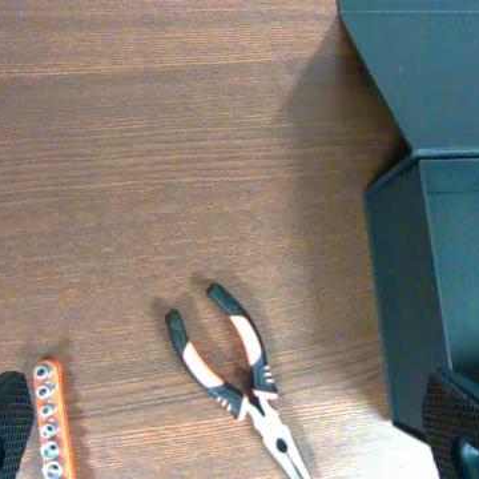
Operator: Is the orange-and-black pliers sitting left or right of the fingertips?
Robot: Right!
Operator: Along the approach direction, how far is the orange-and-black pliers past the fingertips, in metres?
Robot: The orange-and-black pliers is 0.148 m ahead.
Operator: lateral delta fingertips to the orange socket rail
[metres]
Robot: 0.116 m left or so.
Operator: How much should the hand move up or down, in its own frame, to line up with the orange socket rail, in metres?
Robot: Move 0.177 m down.
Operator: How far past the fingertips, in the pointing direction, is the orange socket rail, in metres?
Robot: I'd say 0.128 m.
